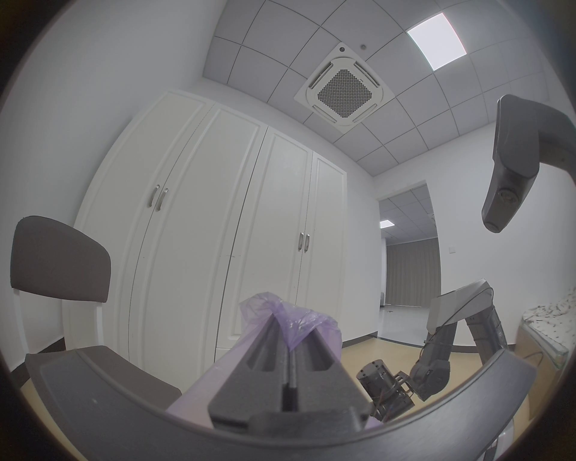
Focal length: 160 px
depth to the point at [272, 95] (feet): 5.4
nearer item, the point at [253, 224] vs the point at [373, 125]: point at [253, 224]
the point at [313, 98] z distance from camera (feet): 5.2
